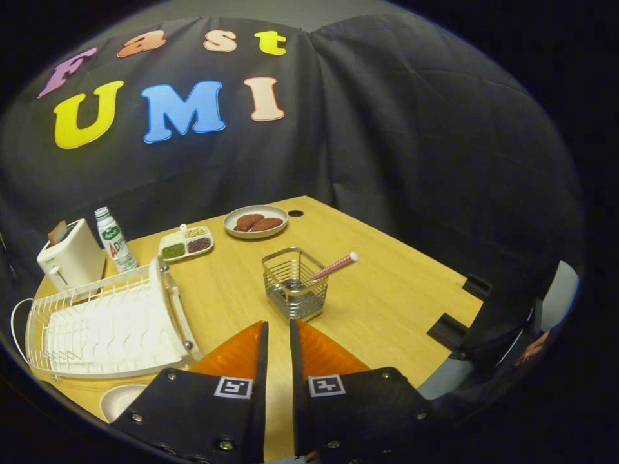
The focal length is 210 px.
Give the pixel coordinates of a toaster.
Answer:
(71,258)

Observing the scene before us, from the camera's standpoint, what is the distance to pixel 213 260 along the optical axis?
18.02 inches

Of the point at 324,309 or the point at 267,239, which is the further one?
the point at 267,239

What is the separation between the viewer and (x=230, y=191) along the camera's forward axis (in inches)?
32.89

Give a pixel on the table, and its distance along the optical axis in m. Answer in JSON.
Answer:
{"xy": [378, 296], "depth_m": 0.361}

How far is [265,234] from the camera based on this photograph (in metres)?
0.542

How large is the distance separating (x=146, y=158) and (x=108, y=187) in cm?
19.8

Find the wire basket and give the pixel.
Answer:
[294,283]

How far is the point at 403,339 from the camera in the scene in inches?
10.62

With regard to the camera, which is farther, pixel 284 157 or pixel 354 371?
pixel 284 157

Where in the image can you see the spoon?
(336, 265)

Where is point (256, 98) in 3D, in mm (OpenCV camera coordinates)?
(-211, -698, 755)

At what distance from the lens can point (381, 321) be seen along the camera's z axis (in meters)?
0.307

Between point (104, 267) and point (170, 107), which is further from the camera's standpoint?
point (170, 107)

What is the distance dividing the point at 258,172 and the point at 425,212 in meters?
0.744

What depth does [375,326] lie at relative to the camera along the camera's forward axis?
30.0 cm

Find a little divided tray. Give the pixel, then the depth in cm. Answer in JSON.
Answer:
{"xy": [186, 243], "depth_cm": 50.4}

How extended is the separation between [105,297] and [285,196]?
0.882m

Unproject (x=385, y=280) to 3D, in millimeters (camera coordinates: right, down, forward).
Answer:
(156, 110, 399)

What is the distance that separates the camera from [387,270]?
42.9 centimetres

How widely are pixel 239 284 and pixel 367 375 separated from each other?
364 millimetres

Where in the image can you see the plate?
(120, 399)

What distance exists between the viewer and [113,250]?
12.58 inches
